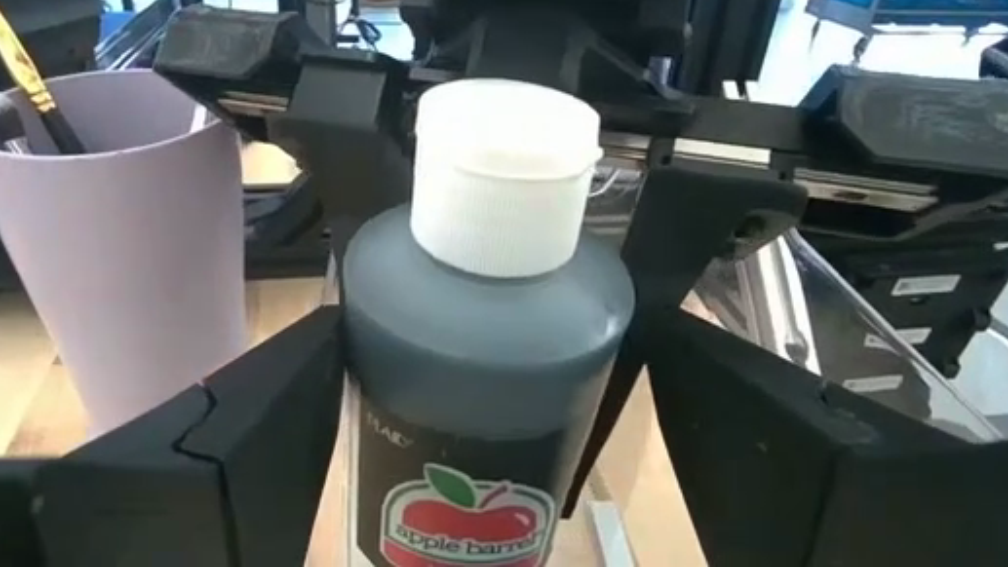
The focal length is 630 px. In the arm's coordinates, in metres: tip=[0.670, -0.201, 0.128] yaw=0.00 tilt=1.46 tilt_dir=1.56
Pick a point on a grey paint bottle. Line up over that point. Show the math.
Grey paint bottle: at (480, 351)
Going straight down, the gripper lands at: (495, 332)
Error right in the picture ≈ -0.005 m
Error up in the picture ≈ -0.022 m
Picture right, in the arm's axes = (cos(yaw), sin(yaw)) = (cos(0.00), sin(0.00)) = (1.000, 0.000)
Picture up, in the arm's axes = (-sin(yaw), cos(yaw)) = (0.000, 1.000)
Move = error right * picture right + error up * picture up = -0.005 * (1.000, 0.000) + (-0.022) * (0.000, 1.000) = (-0.005, -0.022) m
New position = tip + move = (0.670, -0.201) + (-0.005, -0.022) = (0.665, -0.223) m
Length of the move = sqrt((-0.005)^2 + (-0.022)^2) = 0.023 m
Lined up before the move (within 0.02 m)? 0.023 >= 0.02, so no
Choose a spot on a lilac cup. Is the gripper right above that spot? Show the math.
Lilac cup: at (121, 236)
Going straight down, the gripper lands at: (495, 332)
Error right in the picture ≈ -0.095 m
Error up in the picture ≈ 0.062 m
Picture right, in the arm's axes = (cos(yaw), sin(yaw)) = (cos(0.00), sin(0.00)) = (1.000, 0.000)
Picture up, in the arm's axes = (-sin(yaw), cos(yaw)) = (0.000, 1.000)
Move = error right * picture right + error up * picture up = -0.095 * (1.000, 0.000) + 0.062 * (0.000, 1.000) = (-0.095, 0.062) m
New position = tip + move = (0.670, -0.201) + (-0.095, 0.062) = (0.575, -0.139) m
Length of the move = sqrt((-0.095)^2 + 0.062^2) = 0.113 m
Lined up (within 0.02 m)? 0.113 >= 0.02, so no
